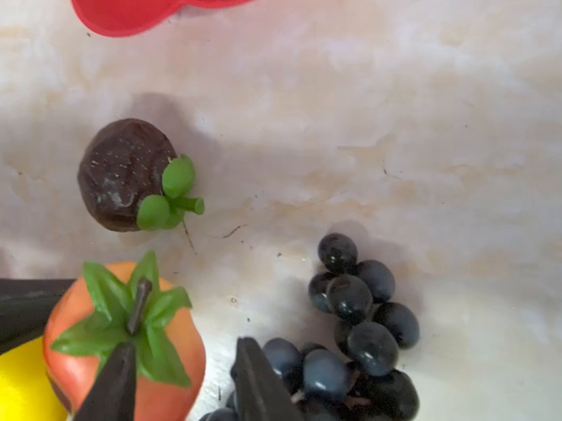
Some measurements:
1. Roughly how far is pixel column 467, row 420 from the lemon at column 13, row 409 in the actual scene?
Somewhere around 8.6 in.
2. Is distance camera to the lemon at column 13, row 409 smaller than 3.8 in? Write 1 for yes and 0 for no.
0
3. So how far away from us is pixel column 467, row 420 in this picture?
About 7.8 in.
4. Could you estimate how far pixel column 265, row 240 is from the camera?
8.4 in.
